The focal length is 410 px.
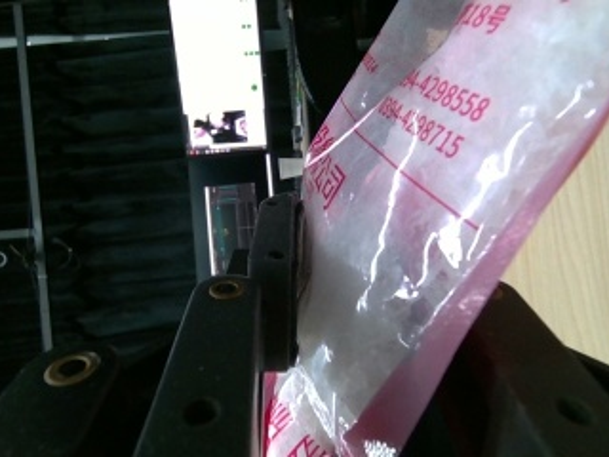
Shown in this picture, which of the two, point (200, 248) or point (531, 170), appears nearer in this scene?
point (531, 170)

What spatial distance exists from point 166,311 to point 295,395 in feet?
8.43

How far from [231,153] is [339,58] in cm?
83.9

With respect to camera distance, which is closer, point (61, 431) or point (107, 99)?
point (61, 431)

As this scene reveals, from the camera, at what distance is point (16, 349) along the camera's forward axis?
2.53m

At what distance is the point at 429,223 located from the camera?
0.07 m

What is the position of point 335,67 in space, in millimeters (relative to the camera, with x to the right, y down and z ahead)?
(82, -419, 1075)

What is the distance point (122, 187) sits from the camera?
240.0 centimetres

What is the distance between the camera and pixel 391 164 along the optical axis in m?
0.08

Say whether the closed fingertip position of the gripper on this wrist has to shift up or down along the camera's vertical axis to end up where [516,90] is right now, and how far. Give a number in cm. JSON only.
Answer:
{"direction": "up", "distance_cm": 2.3}

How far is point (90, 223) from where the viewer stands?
2.44 m

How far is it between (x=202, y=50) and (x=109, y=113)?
0.99m

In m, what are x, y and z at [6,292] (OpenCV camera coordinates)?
(-1.818, 0.389, 2.499)

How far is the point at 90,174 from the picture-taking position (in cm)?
240.6

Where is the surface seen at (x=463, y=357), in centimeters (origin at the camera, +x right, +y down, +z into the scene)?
(2.7, 2.2, 6.9)

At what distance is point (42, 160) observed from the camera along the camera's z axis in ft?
7.91

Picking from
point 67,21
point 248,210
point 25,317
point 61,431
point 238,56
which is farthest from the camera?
point 25,317

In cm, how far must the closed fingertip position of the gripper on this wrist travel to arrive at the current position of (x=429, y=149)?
4.2

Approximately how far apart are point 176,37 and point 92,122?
3.300 feet

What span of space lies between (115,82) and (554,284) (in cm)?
253.6

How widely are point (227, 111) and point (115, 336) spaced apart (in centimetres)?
163.0

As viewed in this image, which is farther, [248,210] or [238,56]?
[248,210]

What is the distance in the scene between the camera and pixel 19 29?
7.654 feet

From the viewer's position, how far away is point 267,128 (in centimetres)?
174.0

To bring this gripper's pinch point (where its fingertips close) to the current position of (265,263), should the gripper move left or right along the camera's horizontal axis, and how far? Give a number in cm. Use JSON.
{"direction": "left", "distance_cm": 1.8}

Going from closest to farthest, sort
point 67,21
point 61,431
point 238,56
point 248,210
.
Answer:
point 61,431, point 238,56, point 248,210, point 67,21

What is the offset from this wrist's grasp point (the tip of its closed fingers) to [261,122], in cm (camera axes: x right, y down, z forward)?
(-18.9, -44.3, 161.5)
